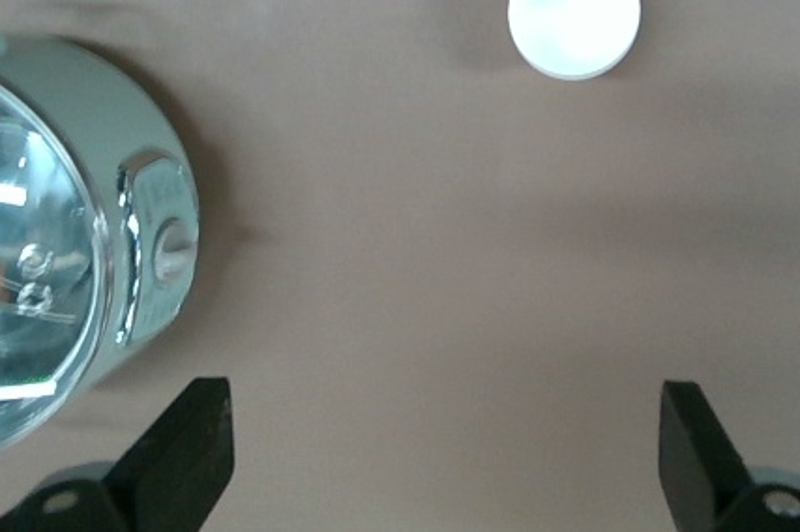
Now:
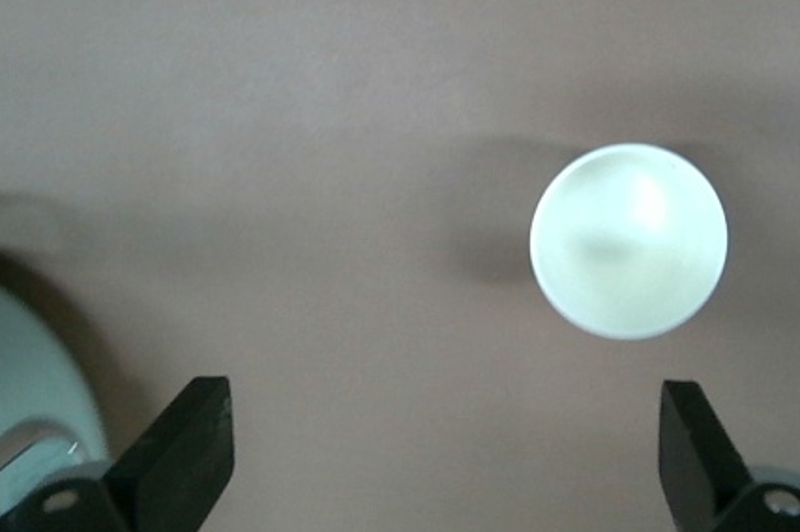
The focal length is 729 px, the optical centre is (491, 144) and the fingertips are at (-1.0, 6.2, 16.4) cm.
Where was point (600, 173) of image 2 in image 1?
out of view
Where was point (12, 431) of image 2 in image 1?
[143, 150]
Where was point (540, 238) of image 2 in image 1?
[515, 8]
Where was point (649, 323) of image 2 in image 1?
[590, 68]
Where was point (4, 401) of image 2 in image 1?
[134, 131]
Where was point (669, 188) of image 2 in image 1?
out of view
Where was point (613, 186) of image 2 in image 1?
out of view
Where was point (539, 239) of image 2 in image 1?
[515, 8]
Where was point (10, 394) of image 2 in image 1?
[136, 127]
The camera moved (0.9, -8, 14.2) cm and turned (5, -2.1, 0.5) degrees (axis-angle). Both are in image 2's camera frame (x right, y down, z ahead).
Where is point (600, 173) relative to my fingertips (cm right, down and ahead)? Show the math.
Match in image 1: out of view, so can't triangulate
Estimated depth ≈ 31.4 cm
Right of the camera = (x - centre x) * depth / focal length = (600 - 491) * 31.4 / 729 = 4.7 cm
Down from the camera = (y - centre y) * depth / focal length = (173 - 144) * 31.4 / 729 = 1.2 cm
From the fingertips = (right, down, depth) - fingertips = (4.7, 1.2, 31.4) - (-1.0, 6.2, 16.4) = (5.7, -5.0, 15.0) cm
Is that point where the fingertips would close? no
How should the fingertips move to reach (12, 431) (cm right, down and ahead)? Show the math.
Match in image 1: (143, 150)
Lens distortion: small
With the camera's turn undone = (143, 150) rotated by (-5, 2.1, -0.5) degrees = (174, 216)
Disparity in y = 216 - 431 = -215 px
Pixels from centre = 216 - 144 = 72 px
Depth = (focal length * move down - pixels from centre * move ahead) / disparity = (729 * (-8) - 72 * 14.2) / (-215) = (-5832 - 1022.4) / (-215) = -6854.4 / (-215) = 31.9 cm
Right of the camera ≈ -21.2 cm
Down from the camera ≈ 12.7 cm
From the fingertips = (right, down, depth) - fingertips = (-21.2, 12.7, 31.9) - (-1.0, 6.2, 16.4) = (-20.2, 6.5, 15.5) cm
Is that point where the fingertips would close? no
